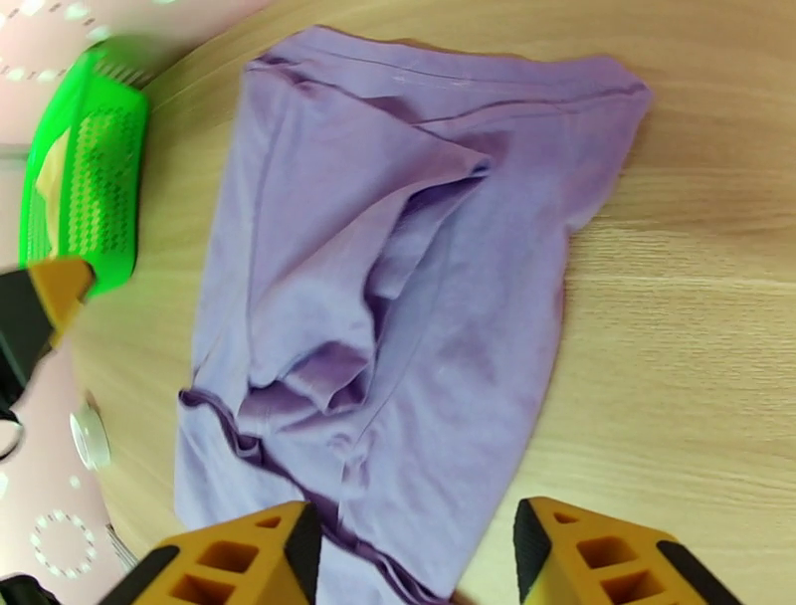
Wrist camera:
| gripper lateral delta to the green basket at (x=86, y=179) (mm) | left: 285 |
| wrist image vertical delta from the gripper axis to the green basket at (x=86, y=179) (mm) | up: 70 |
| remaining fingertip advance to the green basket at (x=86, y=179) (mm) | 225 |
